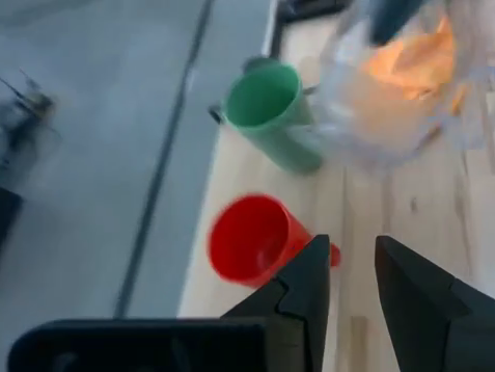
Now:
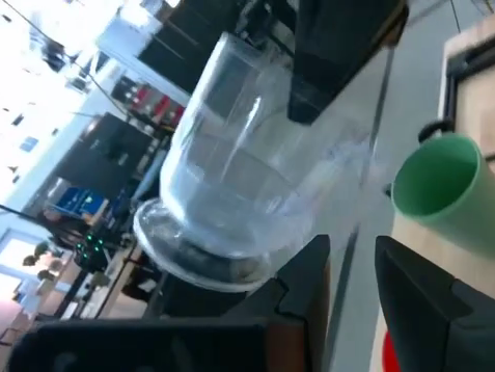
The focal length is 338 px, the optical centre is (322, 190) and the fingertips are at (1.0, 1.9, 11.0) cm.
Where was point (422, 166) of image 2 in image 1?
[251, 88]
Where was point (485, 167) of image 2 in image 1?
[301, 95]
